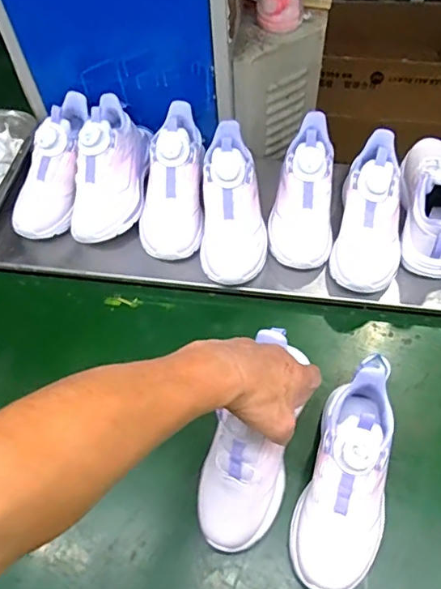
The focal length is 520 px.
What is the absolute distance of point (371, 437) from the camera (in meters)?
0.492

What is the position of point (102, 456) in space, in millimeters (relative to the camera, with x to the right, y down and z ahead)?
(-65, 89, 287)

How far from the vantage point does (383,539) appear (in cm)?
53.7

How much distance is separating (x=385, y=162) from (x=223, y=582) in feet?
1.688

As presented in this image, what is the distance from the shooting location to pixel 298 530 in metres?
0.523

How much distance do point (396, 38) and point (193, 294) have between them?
1184 millimetres

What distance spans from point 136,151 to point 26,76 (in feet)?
0.657

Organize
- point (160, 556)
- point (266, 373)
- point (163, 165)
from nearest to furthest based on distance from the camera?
point (266, 373) < point (160, 556) < point (163, 165)

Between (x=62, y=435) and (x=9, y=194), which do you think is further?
(x=9, y=194)

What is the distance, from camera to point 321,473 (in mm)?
506

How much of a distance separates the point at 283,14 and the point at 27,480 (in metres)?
0.658

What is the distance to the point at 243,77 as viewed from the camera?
711 millimetres

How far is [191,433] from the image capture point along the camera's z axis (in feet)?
1.948

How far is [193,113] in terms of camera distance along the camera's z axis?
752mm

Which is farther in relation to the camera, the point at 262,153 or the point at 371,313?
the point at 262,153

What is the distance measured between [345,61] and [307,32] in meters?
0.701

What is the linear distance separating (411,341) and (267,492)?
0.286m

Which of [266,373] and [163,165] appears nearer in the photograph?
[266,373]

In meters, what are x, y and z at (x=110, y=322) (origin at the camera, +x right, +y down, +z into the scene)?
(-0.148, 0.038, 0.705)

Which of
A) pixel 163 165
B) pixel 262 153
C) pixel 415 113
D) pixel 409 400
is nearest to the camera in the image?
pixel 409 400

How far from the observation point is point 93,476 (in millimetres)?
285

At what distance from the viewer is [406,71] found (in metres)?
1.332

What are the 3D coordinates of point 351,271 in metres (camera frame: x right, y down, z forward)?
(0.164, -0.028, 0.642)
